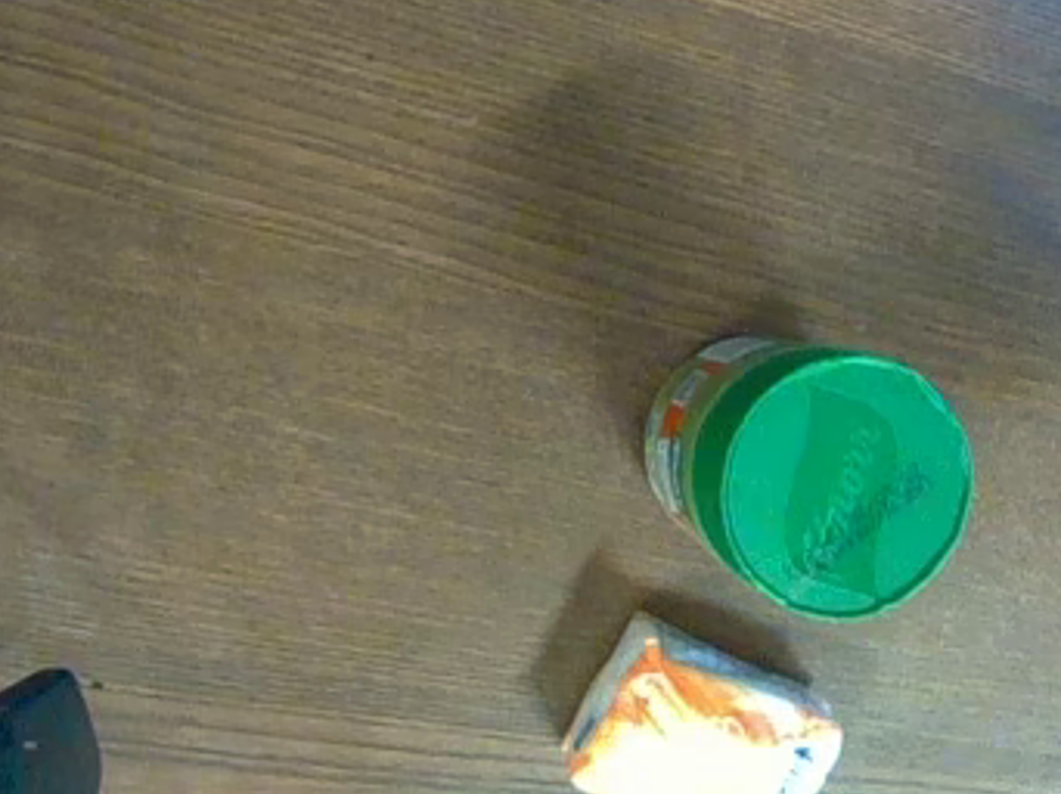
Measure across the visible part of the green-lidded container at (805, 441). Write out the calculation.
True size ≈ 6.4 cm
Opposite edges: (727, 563), (901, 365)
Apparent size = √((901 - 727)² + (563 - 365)²) = 264 px
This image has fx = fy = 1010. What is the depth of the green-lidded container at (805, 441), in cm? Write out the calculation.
Depth = focal length · true size / apparent size = 1010 · 6.4 / 264 = 24.5 cm
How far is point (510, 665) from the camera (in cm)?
31.9
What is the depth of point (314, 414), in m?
0.303
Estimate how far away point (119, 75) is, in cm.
28.6
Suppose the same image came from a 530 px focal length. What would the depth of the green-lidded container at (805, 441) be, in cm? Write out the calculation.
Depth = focal length · true size / apparent size = 530 · 6.4 / 264 = 12.8 cm
